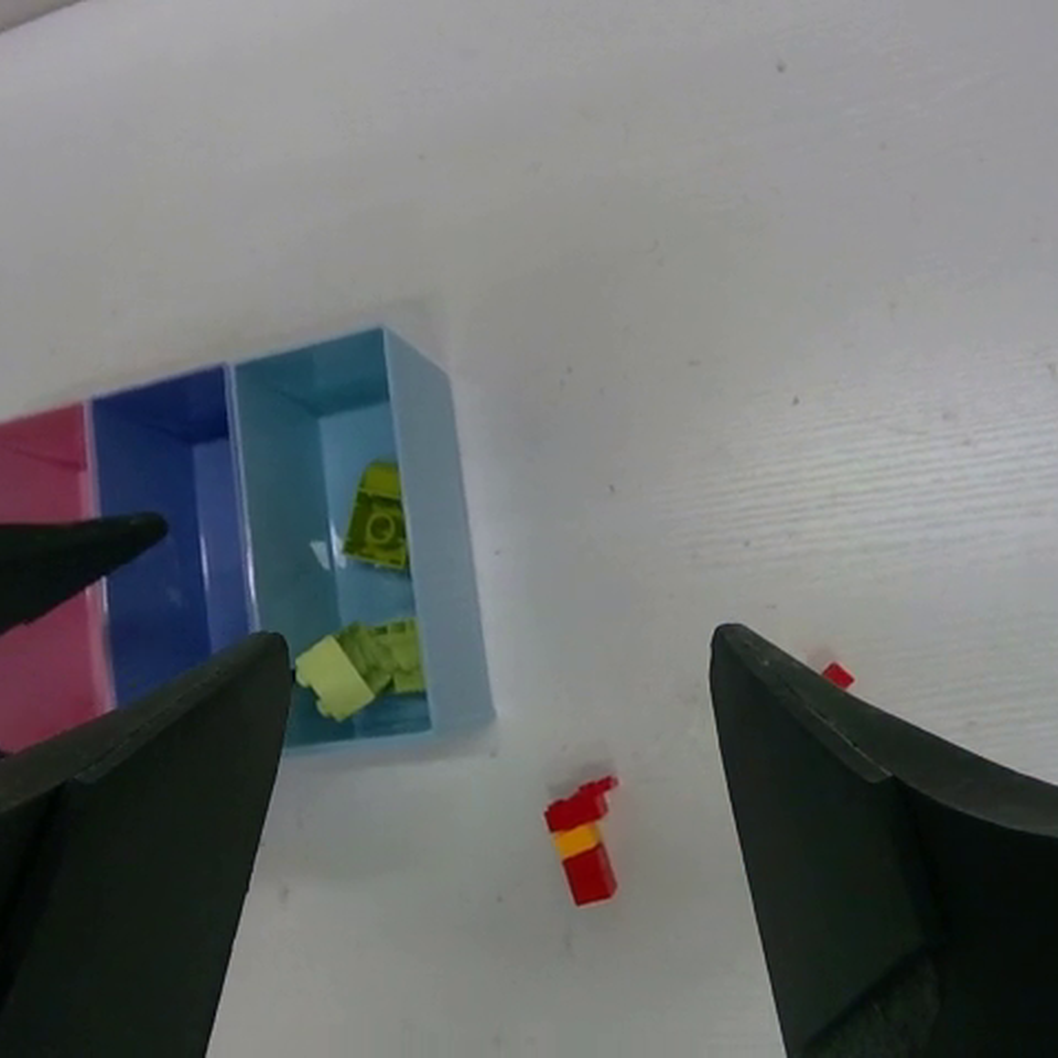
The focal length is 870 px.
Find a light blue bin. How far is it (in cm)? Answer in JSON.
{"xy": [336, 406], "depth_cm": 41.7}
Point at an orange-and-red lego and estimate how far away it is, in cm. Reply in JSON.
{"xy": [571, 816], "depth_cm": 36.4}
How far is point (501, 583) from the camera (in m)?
0.40
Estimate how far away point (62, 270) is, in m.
0.49
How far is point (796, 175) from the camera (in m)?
0.38
